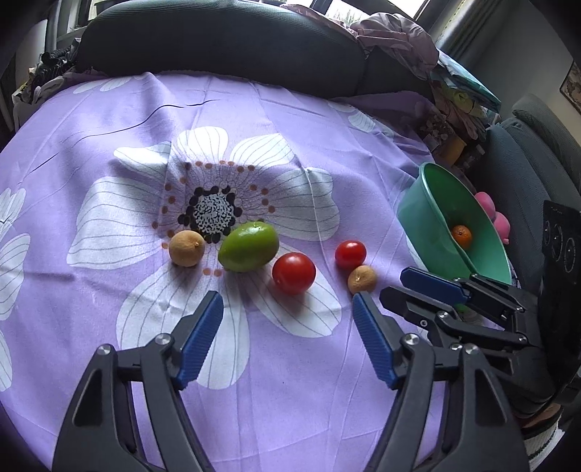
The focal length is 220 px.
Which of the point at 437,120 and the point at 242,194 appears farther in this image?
the point at 437,120

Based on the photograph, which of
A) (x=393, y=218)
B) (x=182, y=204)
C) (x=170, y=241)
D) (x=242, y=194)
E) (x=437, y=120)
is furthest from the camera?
(x=437, y=120)

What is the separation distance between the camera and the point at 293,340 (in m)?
0.15

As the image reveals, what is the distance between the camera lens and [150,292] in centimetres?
12.1

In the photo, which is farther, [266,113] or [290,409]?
[266,113]

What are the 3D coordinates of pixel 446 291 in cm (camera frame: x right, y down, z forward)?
(11.8, 4.1, 13.6)

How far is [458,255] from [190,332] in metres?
0.20

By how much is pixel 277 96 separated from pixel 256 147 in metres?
0.23

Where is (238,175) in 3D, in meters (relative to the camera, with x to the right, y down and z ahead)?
(-0.045, -0.053, 0.181)

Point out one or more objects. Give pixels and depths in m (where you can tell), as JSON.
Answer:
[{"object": "round tan-brown fruit", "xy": [186, 249], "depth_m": 0.137}, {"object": "dark ribbed cushion", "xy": [218, 40]}, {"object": "smooth green oval fruit", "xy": [249, 247], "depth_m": 0.150}, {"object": "orange mandarin", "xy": [461, 236], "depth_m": 0.269}, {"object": "green plastic bowl", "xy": [429, 218], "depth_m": 0.186}, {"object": "smaller red tomato", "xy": [350, 254], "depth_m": 0.186}]

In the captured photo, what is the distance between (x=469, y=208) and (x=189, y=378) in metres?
0.42

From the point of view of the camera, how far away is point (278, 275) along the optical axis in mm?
155

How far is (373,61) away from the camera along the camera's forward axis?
1.433 ft

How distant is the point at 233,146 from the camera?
20.5 centimetres

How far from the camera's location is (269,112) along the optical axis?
1.017 ft

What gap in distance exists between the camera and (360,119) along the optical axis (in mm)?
420

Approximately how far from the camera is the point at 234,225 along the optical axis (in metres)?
0.18

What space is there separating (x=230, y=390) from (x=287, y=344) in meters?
0.05
